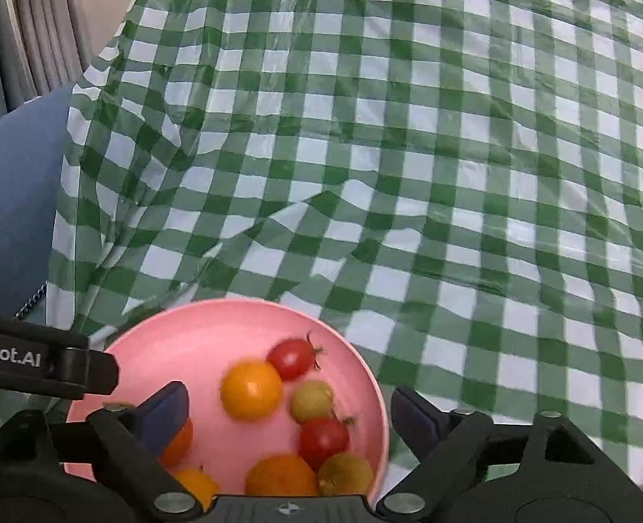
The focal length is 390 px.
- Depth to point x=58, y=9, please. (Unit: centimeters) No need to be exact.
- That's 60 centimeters.
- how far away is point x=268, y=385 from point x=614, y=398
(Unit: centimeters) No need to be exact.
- About 27 centimeters, straight-line.
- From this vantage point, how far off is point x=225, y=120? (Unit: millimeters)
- Roughly 442 millimeters.
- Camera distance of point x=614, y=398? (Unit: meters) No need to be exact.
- I'd say 0.23 meters.
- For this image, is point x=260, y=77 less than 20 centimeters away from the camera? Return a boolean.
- false
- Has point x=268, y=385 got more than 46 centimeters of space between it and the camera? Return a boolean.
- false
